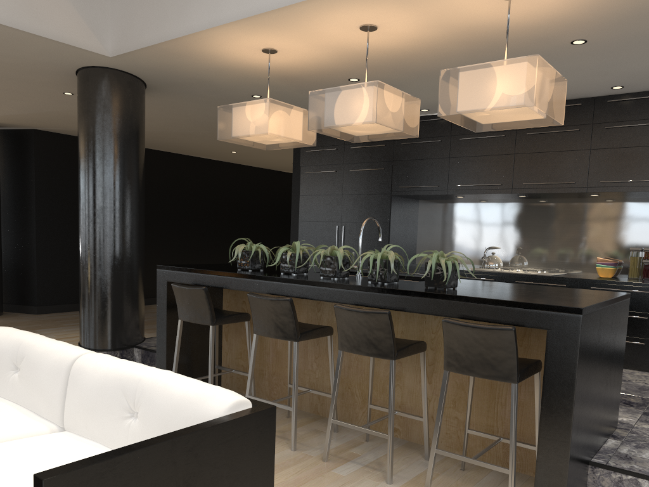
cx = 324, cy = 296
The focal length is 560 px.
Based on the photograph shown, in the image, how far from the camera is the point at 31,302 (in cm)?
846

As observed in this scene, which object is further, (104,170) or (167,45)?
(104,170)

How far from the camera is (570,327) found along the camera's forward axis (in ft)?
8.29

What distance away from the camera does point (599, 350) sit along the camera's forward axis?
2.85 meters

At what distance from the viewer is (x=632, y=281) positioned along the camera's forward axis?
5257 mm

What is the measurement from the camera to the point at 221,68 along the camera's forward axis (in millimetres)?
4810

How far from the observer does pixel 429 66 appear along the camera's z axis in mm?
4532

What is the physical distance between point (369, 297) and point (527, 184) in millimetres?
3245

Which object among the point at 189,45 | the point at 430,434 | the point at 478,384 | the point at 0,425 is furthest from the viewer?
the point at 189,45

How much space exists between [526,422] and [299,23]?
9.55 ft

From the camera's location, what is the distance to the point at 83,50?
175 inches

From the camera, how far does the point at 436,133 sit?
6.20 metres

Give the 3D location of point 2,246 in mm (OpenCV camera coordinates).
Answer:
(-4898, -772, 8504)

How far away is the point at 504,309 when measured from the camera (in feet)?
8.88

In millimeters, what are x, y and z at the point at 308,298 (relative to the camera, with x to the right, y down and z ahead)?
(-96, 7, 3452)

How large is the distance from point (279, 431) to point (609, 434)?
207 cm

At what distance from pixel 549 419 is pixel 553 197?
404 centimetres

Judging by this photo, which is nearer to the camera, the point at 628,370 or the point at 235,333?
the point at 235,333

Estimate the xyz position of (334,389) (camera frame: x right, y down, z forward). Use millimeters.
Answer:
(62, 543, 3305)

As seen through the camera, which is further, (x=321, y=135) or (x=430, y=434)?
(x=321, y=135)

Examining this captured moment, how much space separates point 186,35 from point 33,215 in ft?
17.9

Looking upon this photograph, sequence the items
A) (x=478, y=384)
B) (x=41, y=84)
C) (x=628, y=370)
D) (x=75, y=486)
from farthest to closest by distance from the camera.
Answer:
(x=41, y=84)
(x=628, y=370)
(x=478, y=384)
(x=75, y=486)

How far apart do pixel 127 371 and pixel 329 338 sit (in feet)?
5.82
